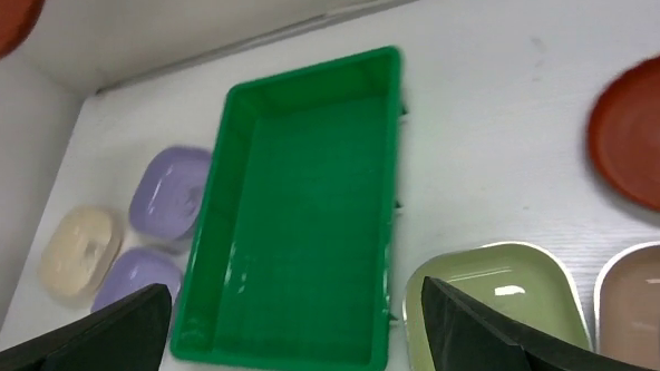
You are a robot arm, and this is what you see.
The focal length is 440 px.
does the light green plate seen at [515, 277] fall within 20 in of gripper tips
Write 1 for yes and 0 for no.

1

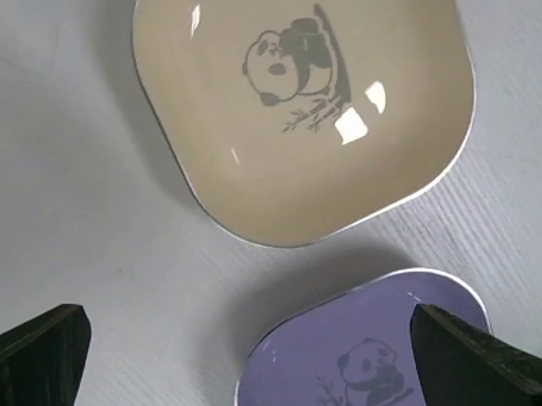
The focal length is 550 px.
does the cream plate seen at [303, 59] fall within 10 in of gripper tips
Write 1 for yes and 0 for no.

1

